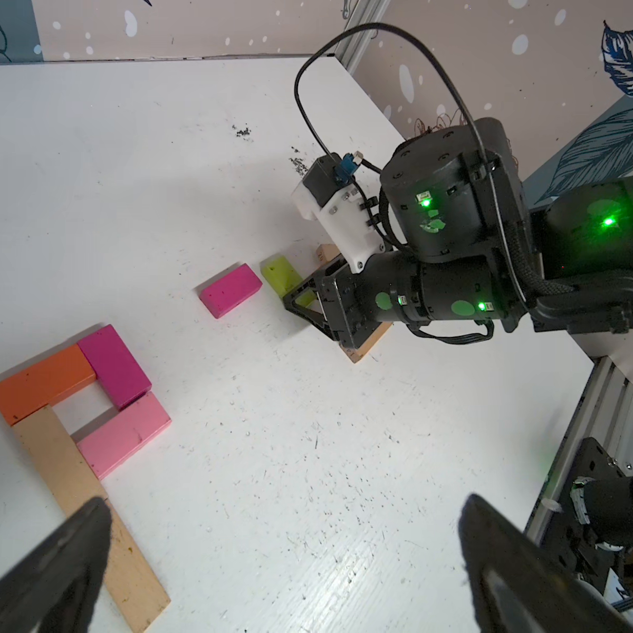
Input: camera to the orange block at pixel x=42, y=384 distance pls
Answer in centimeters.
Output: 26 centimeters
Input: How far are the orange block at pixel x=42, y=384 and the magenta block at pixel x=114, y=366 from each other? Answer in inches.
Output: 2 inches
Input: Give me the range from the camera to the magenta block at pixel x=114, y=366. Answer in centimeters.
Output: 28 centimeters
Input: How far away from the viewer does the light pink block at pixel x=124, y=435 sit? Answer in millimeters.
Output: 261 millimeters
